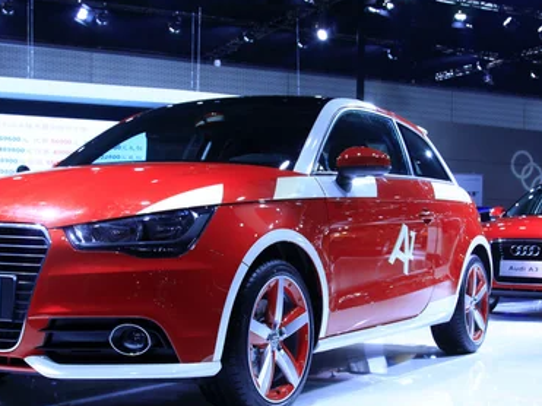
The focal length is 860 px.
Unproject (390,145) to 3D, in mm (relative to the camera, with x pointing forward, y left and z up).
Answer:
(4661, -652, 314)

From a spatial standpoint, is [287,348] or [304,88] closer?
[287,348]

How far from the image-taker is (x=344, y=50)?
17.3 meters

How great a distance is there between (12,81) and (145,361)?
9.36 m

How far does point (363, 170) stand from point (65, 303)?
1.49 meters

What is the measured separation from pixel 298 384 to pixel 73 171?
1.28m

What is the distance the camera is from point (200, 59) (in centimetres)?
1402

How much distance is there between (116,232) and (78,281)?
212mm

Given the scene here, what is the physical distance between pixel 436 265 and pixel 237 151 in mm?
1438

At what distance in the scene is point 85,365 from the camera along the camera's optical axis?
9.70ft

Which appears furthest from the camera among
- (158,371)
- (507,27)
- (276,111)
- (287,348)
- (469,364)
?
(507,27)

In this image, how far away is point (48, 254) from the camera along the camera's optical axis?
9.66ft

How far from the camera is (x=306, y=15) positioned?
15.4 m

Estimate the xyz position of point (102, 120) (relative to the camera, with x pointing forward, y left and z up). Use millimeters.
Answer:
(12120, 2359, 1159)

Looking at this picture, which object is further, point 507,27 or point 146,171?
point 507,27

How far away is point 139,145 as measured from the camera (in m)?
4.27

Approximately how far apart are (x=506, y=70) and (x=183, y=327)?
707 inches

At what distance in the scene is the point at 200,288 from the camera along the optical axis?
302 cm

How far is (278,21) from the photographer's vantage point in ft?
51.5

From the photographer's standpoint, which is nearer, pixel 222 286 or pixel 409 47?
pixel 222 286

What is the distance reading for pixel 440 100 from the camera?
19.3 m

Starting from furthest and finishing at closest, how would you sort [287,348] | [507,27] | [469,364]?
[507,27]
[469,364]
[287,348]

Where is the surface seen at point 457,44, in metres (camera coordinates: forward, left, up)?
(17.51, -3.82, 3.24)
